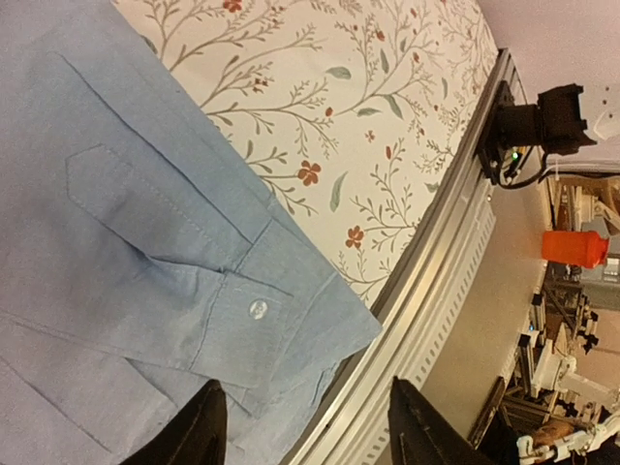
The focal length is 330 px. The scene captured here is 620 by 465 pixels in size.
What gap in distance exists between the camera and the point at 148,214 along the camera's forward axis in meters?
0.14

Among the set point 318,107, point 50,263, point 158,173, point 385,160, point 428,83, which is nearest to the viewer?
point 50,263

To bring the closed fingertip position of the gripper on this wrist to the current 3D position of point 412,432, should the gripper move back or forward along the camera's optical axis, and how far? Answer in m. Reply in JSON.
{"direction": "back", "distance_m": 0.024}

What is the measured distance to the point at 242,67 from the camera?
0.590ft

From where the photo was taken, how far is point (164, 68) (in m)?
0.14

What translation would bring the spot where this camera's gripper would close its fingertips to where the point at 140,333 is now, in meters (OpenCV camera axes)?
(-0.082, 0.000, 0.049)

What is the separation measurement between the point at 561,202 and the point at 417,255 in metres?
0.97

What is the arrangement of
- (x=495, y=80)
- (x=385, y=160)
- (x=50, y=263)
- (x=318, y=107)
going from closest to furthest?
(x=50, y=263)
(x=318, y=107)
(x=385, y=160)
(x=495, y=80)

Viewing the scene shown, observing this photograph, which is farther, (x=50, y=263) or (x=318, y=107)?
(x=318, y=107)

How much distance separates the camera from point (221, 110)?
0.17m

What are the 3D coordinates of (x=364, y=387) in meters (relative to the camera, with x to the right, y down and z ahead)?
(0.052, 0.143, 0.270)

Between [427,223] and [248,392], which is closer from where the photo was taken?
[248,392]

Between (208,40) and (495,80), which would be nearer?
(208,40)

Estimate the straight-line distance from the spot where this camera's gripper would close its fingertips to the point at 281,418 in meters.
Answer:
0.14

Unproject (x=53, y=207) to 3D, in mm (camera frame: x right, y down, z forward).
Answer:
(-113, -9, 118)

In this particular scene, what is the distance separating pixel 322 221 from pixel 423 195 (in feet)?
0.43

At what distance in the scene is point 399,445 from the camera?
3.13 inches

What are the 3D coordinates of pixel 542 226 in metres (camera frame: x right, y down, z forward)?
(0.571, -0.004, 0.661)

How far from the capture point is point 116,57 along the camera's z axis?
12.8 cm

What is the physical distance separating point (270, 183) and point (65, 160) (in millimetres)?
118

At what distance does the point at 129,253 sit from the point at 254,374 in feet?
0.35

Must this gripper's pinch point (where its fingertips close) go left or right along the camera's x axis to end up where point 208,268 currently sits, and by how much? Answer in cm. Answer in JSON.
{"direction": "left", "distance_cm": 5.2}

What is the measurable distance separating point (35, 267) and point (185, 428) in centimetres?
11.0

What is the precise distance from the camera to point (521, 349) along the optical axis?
1.989 ft

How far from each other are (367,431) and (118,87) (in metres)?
0.34

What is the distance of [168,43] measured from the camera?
0.15 m

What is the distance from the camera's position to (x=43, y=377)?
0.371 ft
